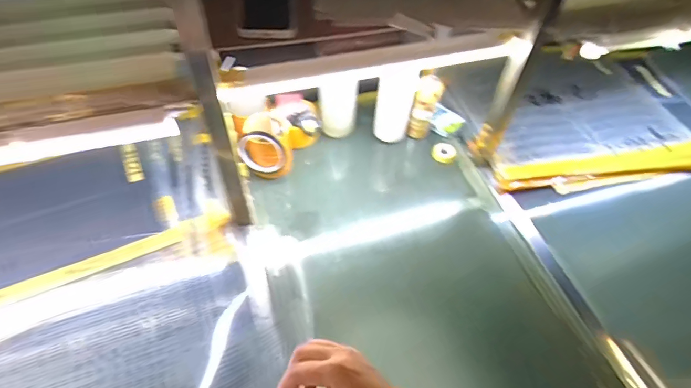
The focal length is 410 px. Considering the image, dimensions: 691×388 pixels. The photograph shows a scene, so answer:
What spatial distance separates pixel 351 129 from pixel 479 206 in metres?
0.327

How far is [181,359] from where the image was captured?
0.605 meters

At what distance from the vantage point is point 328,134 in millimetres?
921

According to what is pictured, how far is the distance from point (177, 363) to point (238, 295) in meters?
0.130

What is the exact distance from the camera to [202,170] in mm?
825

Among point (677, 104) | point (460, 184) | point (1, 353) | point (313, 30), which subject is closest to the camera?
point (1, 353)

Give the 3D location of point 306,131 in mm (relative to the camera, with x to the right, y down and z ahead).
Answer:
(-84, -134, 881)

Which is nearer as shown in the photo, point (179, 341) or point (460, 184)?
point (179, 341)

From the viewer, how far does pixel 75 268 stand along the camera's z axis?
26.24 inches

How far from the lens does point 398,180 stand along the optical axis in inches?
38.97

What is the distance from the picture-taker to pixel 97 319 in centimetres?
62.6

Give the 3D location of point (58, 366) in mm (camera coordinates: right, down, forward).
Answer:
(-410, 246, 585)

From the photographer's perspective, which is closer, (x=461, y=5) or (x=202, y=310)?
(x=202, y=310)

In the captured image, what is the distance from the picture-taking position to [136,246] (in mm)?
692

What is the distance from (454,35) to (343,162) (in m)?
0.369

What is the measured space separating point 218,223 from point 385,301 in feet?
1.329

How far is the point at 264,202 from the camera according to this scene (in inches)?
31.57

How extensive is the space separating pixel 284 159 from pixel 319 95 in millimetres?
182

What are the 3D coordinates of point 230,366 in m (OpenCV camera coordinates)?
(-0.169, 0.254, 0.601)

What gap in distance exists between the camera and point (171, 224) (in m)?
0.726

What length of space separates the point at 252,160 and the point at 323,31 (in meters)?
0.282

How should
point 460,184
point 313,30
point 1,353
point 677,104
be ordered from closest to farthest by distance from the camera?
point 1,353
point 313,30
point 460,184
point 677,104
